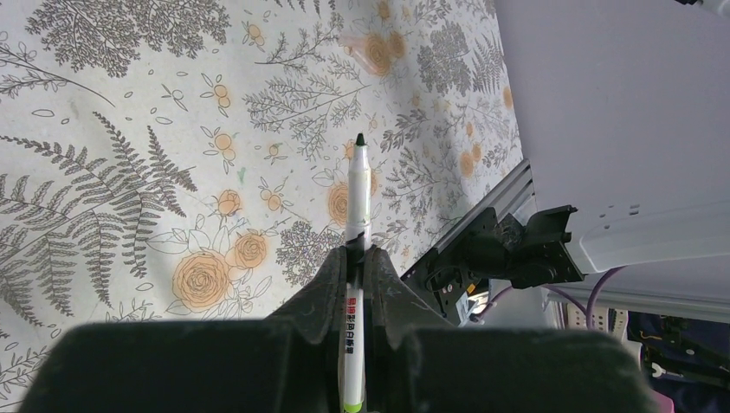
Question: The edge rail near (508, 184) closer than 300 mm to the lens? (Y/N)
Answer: N

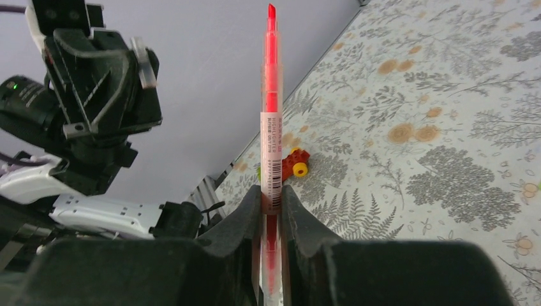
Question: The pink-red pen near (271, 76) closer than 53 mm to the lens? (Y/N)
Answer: N

